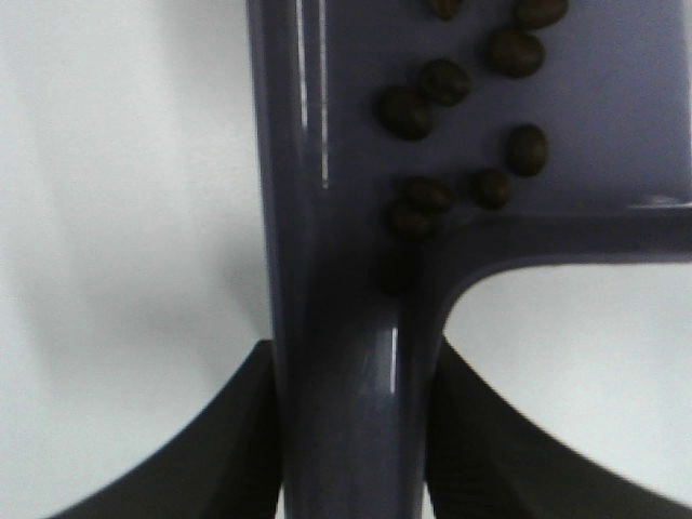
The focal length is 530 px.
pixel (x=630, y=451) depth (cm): 13.9
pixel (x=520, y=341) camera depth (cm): 13.0
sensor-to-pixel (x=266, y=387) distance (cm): 9.8
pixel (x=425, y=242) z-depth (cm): 11.7
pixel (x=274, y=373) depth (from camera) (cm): 10.4
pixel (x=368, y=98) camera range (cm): 11.0
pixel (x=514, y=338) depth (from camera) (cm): 12.9
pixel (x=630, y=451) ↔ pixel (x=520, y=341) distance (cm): 4.5
